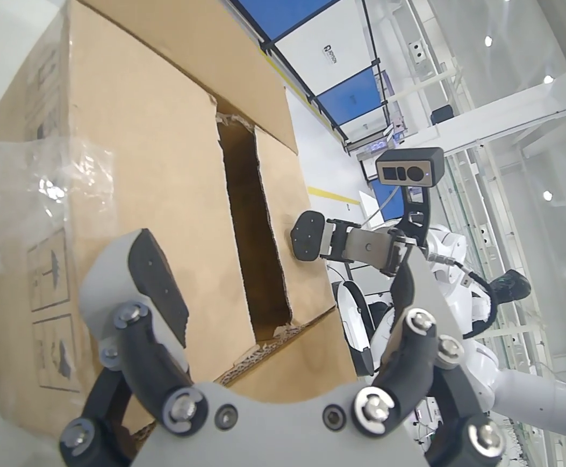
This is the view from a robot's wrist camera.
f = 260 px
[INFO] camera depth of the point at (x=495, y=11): 4.22 metres.
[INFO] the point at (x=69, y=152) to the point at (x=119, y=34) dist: 0.10 metres.
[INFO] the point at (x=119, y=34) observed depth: 0.15 metres.
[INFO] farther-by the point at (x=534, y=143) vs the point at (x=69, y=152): 4.85 metres.
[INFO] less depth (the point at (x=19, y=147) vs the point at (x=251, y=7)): The point at (x=19, y=147).
